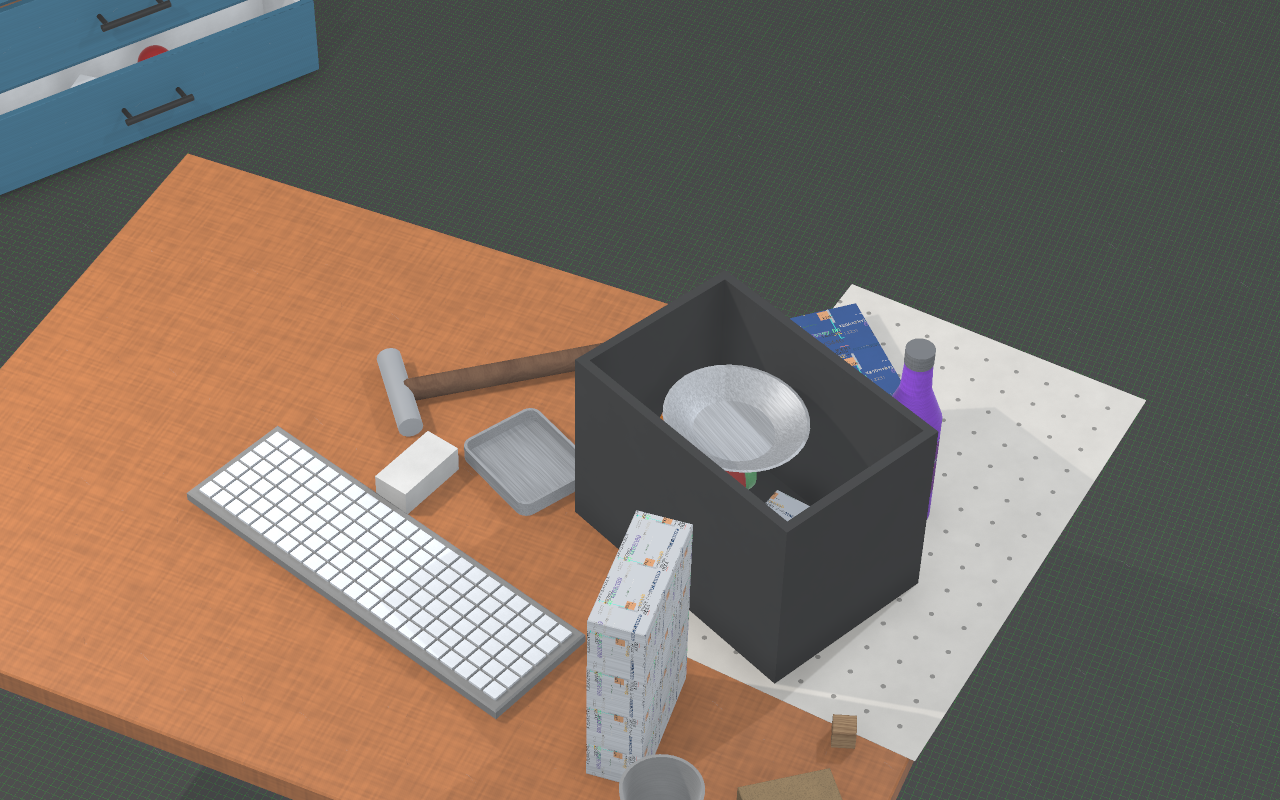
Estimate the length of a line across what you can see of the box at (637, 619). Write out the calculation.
Real span ≈ 23.7 cm
Endpoints: (631, 763), (643, 512)
Span in the image = √((643 − 631)² + (763 − 512)²) = 251 px
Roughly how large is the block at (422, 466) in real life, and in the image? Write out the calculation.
Real span ≈ 9.0 cm
Endpoints: (386, 499), (449, 443)
Span in the image = √((449 − 386)² + (499 − 443)²) = 84 px
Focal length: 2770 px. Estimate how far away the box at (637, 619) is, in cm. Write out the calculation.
Distance from the camera = focal length × real span / span in the image = 2770 × 23.7 / 251 = 261.5 cm
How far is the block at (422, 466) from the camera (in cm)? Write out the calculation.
Distance from the camera = focal length × real span / span in the image = 2770 × 9.0 / 84 = 296.8 cm
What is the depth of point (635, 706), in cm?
253.0
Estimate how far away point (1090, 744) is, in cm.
348.0
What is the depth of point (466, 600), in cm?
275.3
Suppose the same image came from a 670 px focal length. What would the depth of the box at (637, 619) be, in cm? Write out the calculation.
Distance from the camera = focal length × real span / span in the image = 670 × 23.7 / 251 = 63.3 cm
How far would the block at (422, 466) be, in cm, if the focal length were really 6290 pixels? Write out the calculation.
Distance from the camera = focal length × real span / span in the image = 6290 × 9.0 / 84 = 673.9 cm
